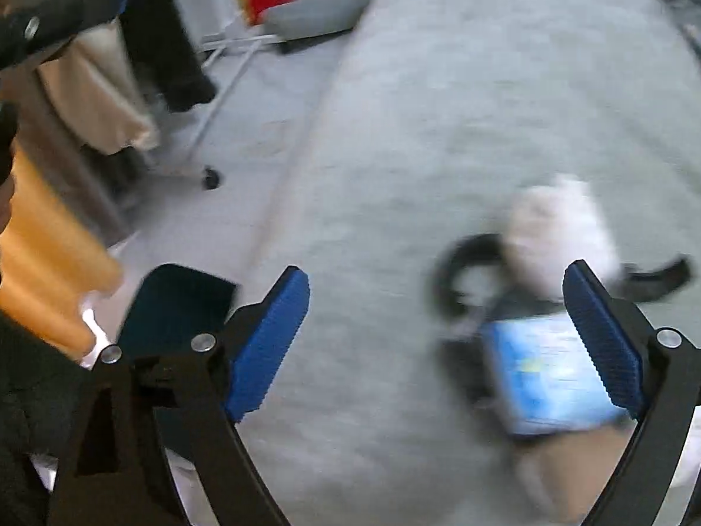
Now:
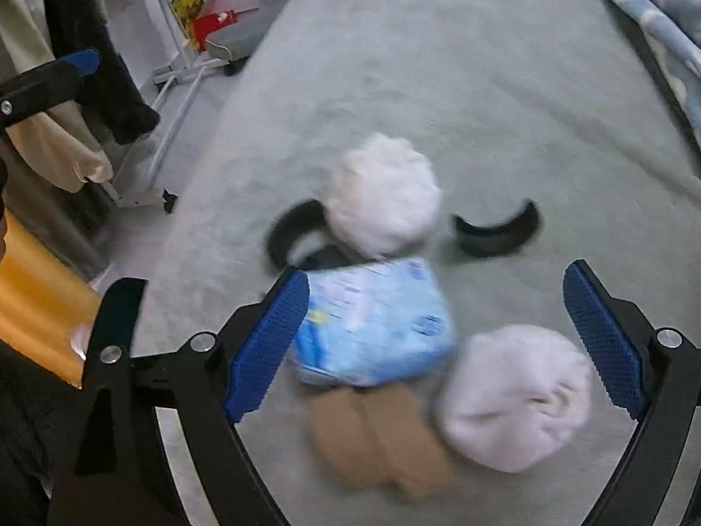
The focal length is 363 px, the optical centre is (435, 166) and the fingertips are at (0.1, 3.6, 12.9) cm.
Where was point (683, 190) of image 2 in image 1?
out of view
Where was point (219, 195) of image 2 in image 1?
[351, 210]
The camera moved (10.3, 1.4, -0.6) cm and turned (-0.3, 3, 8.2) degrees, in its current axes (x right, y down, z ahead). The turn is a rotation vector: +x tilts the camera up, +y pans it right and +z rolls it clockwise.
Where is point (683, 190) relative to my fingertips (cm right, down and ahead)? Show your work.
In image 1: out of view, so can't triangulate
Depth by eye: about 23.0 cm
Right of the camera: about 18.9 cm
Down from the camera: about 1.8 cm
Offset = (right, down, depth) - fingertips = (18.9, 1.8, 23.0) - (0.1, 3.6, 12.9) = (18.8, -1.8, 10.1) cm
Is that point where the fingertips would close? no
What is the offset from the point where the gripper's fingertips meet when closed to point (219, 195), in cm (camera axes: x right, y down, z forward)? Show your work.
In image 1: (351, 210)
Lens distortion: too large to triangulate
Depth by eye: about 24.9 cm
Right of the camera: about -17.1 cm
Down from the camera: about 2.3 cm
Offset = (right, down, depth) - fingertips = (-17.1, 2.3, 24.9) - (0.1, 3.6, 12.9) = (-17.2, -1.3, 12.0) cm
Is that point where the fingertips would close? no
